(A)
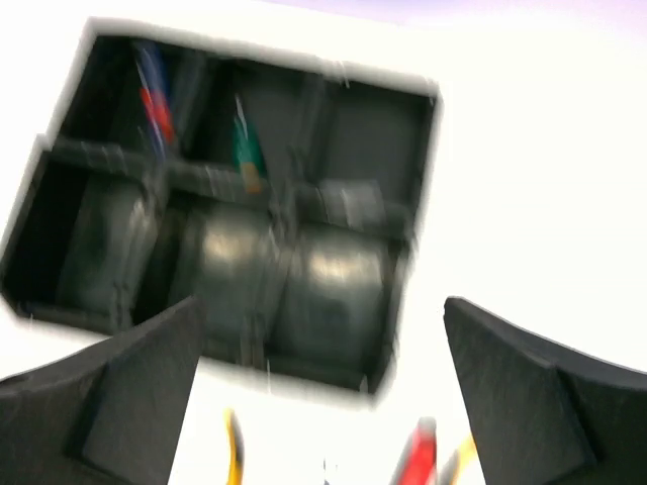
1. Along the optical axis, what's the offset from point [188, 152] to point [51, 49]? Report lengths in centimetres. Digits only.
7.4
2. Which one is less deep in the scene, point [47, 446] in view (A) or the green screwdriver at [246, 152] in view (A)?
point [47, 446] in view (A)
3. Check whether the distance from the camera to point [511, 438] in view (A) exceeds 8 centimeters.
Yep.
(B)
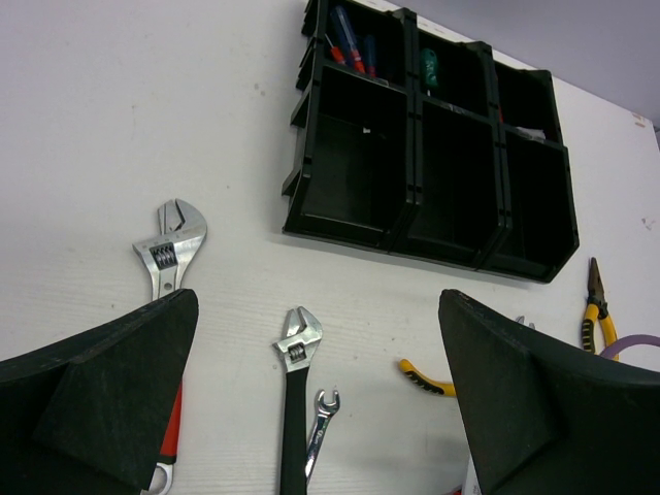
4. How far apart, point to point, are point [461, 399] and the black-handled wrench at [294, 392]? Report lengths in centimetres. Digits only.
27.5
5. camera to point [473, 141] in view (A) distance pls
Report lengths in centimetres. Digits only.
44.7
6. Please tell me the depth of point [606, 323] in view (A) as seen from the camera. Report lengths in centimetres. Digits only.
40.9
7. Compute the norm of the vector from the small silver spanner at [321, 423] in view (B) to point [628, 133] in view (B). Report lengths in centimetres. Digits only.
80.8
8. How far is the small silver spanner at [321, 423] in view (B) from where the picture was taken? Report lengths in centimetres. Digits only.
38.2
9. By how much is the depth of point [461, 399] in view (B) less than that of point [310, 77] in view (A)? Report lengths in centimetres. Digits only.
27.2
